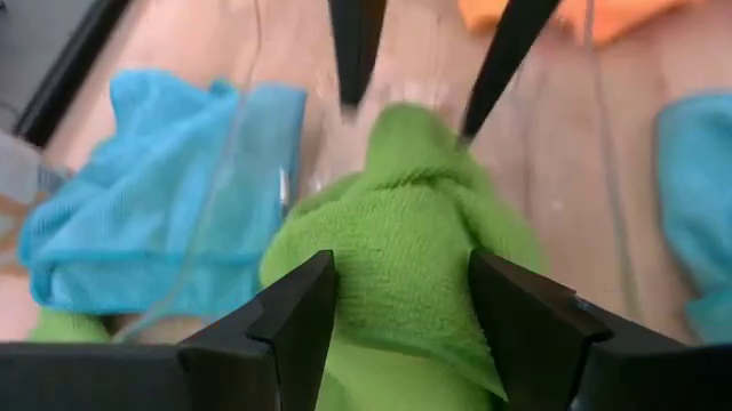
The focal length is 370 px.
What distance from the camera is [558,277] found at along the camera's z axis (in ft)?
0.685

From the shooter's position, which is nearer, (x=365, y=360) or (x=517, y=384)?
(x=517, y=384)

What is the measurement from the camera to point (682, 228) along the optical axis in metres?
0.194

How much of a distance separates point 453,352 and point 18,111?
42.7 cm

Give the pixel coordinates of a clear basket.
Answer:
(247, 182)

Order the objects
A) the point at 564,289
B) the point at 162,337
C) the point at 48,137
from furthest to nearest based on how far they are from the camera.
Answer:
1. the point at 48,137
2. the point at 162,337
3. the point at 564,289

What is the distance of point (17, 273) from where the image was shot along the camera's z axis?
0.267 meters

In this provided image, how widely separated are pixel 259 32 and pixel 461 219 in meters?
0.315

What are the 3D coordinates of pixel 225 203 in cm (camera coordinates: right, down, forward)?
(-9.0, -0.3, 23.2)

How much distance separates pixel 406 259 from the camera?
0.348ft

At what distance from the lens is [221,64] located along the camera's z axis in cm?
33.8

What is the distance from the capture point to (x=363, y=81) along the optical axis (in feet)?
0.435

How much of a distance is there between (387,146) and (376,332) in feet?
0.220

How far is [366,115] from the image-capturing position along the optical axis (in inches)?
11.16

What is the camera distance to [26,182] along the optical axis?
236mm

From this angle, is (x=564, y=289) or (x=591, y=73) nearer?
(x=564, y=289)

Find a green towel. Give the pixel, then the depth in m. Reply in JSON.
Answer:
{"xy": [399, 228], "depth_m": 0.111}

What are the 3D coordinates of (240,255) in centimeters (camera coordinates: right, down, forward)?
(-7.9, 2.9, 22.8)

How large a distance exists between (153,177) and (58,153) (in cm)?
17.5
